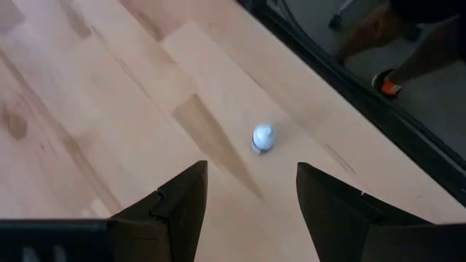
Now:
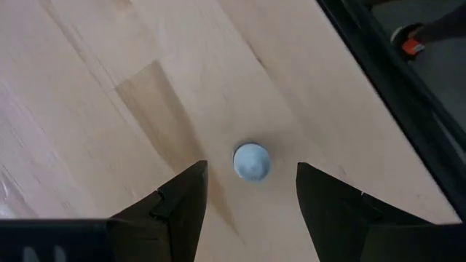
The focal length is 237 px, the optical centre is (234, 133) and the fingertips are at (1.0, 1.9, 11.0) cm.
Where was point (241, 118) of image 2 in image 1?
[255, 123]
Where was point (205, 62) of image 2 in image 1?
[226, 91]
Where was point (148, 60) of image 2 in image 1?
[189, 93]
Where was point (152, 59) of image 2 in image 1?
[192, 92]
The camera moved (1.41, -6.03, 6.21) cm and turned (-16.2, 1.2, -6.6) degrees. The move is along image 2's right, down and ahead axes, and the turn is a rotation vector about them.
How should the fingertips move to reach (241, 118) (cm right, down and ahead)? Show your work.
Same point in image 1: (255, 123)
Lens distortion: small
With the camera's turn undone = (255, 123) rotated by (16.2, -1.2, 6.6) degrees = (256, 56)
Disparity in y = 56 - 118 = -62 px
Pixels from centre = 56 - 133 = -77 px
Depth = (focal length · move down - pixels from centre · move ahead) / disparity = (237 · (-6.03) - (-77) · 6.21) / (-62) = (-1429.11 - (-478.17)) / (-62) = -950.94 / (-62) = 15.3 cm
Right of the camera = (x - centre x) · depth / focal length = (241 - 234) · 15.3 / 237 = 0.5 cm
Down from the camera = (y - centre y) · depth / focal length = (118 - 133) · 15.3 / 237 = -1.0 cm
Offset = (right, down, depth) - fingertips = (0.5, -1.0, 15.3) - (1.0, 1.9, 11.0) = (-0.5, -2.9, 4.3) cm
Between the fingers? no
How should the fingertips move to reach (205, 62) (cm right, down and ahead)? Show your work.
Same point in image 1: (226, 91)
Lens distortion: small
With the camera's turn undone = (226, 91) rotated by (16.2, -1.2, 6.6) degrees = (229, 15)
Disparity in y = 15 - 62 = -47 px
Pixels from centre = 15 - 133 = -118 px
Depth = (focal length · move down - pixels from centre · move ahead) / disparity = (237 · (-6.03) - (-118) · 6.21) / (-47) = (-1429.11 - (-732.78)) / (-47) = -696.33 / (-47) = 14.8 cm
Right of the camera = (x - centre x) · depth / focal length = (205 - 234) · 14.8 / 237 = -1.8 cm
Down from the camera = (y - centre y) · depth / focal length = (62 - 133) · 14.8 / 237 = -4.4 cm
Offset = (right, down, depth) - fingertips = (-1.8, -4.4, 14.8) - (1.0, 1.9, 11.0) = (-2.8, -6.3, 3.8) cm
Between the fingers? no
